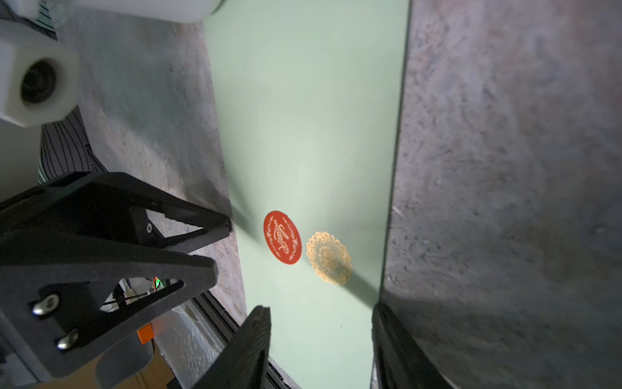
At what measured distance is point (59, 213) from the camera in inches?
4.81

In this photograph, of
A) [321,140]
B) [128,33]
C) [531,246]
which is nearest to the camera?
[531,246]

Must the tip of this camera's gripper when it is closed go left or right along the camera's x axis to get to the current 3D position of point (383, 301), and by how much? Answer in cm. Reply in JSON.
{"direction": "right", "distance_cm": 2.8}

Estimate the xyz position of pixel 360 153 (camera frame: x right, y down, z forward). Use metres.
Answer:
(0.016, -0.013, 0.078)

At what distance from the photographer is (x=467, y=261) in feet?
0.223

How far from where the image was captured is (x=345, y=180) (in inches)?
3.35

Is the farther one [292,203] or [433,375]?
[292,203]

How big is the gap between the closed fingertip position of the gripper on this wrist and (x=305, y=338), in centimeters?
5.3

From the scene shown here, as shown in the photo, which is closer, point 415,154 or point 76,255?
point 415,154

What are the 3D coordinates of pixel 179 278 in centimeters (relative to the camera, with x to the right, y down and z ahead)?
(-7.1, 4.2, 11.3)

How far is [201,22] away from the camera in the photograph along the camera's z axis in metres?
0.107

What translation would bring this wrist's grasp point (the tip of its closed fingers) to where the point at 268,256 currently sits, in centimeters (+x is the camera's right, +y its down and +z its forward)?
(-3.0, -1.4, 3.7)

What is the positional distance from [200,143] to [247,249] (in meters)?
0.071

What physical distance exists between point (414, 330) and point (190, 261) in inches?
4.35

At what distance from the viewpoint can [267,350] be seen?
3.62 inches

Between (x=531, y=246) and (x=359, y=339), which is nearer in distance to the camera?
(x=531, y=246)

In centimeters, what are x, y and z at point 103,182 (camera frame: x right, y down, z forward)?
(-13.6, -0.6, 13.9)

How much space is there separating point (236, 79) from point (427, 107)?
3.40 inches

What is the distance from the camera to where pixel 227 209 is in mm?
146

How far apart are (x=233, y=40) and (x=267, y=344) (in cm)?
12.4

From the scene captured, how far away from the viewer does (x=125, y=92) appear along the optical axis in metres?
0.193

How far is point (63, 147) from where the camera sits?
0.466m

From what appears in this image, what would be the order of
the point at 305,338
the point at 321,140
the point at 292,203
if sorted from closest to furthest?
the point at 321,140 < the point at 292,203 < the point at 305,338

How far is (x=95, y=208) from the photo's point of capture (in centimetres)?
14.2

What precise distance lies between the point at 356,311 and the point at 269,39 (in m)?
0.116

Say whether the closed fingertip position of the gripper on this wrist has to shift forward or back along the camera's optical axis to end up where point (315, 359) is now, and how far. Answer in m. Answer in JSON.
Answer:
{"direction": "forward", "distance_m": 0.040}

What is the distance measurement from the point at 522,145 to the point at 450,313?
2.18 inches
